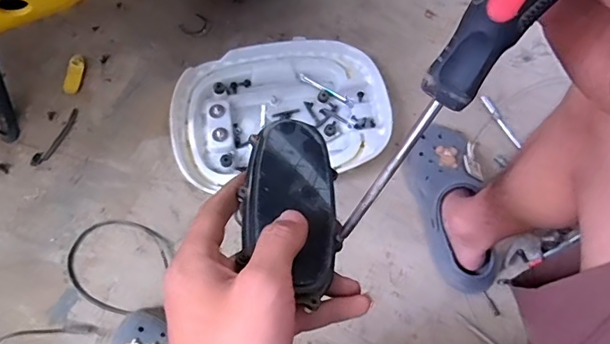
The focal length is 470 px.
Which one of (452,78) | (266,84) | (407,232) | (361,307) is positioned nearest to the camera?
(452,78)

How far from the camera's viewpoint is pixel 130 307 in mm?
682

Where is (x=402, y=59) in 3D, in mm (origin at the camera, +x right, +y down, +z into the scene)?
(181, -209, 864)

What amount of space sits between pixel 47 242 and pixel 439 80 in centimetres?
71.0

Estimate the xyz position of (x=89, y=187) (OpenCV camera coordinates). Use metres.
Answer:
(-0.351, 0.026, 0.758)

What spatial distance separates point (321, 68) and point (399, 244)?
0.335 metres

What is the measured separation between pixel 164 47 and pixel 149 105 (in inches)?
4.81

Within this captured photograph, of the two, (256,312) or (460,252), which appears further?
(460,252)

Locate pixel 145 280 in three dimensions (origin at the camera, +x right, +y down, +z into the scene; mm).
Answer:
(-239, 163, 697)

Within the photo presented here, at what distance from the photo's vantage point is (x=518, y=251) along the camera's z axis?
0.715m

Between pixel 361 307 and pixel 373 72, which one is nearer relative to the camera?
pixel 361 307

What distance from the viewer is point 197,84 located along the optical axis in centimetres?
81.3

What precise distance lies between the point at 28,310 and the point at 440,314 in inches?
23.75

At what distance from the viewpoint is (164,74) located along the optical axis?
0.852 metres

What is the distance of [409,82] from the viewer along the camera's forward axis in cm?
84.2

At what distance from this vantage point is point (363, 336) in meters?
0.676

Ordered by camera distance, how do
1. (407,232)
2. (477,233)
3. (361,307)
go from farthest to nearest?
(407,232)
(477,233)
(361,307)

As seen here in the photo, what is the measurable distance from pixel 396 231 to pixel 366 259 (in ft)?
0.215

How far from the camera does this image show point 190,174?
73.9 centimetres

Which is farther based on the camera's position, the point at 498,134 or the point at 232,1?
the point at 232,1

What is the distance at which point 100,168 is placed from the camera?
0.775m

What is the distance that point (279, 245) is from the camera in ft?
0.721

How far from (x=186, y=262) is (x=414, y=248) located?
1.843 ft
